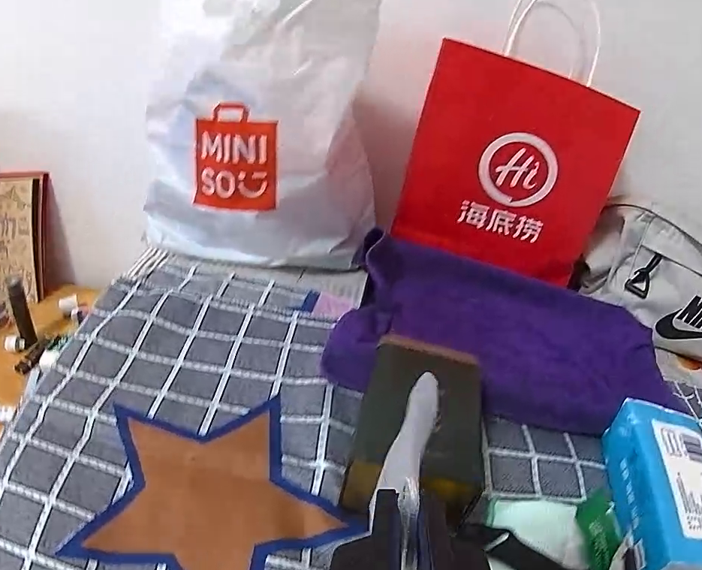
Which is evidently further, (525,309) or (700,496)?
(525,309)

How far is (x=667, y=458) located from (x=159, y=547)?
368 millimetres

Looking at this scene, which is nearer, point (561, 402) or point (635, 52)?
point (561, 402)

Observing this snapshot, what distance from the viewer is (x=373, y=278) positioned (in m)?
0.452

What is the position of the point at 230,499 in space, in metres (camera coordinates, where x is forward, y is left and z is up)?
(0.263, 0.079, -0.131)

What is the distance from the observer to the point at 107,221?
0.668 m

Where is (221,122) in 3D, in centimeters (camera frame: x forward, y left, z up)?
(38.9, 11.7, 15.0)

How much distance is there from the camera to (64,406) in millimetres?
291

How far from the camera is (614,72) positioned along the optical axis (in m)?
0.494

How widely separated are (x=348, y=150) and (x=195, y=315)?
0.689ft

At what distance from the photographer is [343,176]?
17.39 inches

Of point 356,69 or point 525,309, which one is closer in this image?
point 356,69

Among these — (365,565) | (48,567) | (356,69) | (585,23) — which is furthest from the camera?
(585,23)

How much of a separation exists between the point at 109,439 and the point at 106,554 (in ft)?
0.286

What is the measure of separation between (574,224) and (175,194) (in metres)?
0.435

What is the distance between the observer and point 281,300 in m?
0.447

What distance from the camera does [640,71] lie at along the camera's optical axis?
1.590ft

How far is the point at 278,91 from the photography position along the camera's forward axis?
0.370m

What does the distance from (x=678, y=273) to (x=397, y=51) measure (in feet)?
1.465

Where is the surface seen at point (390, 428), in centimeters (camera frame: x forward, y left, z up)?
(26.1, -2.3, -8.4)

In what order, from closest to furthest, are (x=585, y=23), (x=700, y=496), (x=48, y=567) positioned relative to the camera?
(x=48, y=567)
(x=700, y=496)
(x=585, y=23)

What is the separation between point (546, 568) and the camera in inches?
8.17

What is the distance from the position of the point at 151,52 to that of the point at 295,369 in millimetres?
486
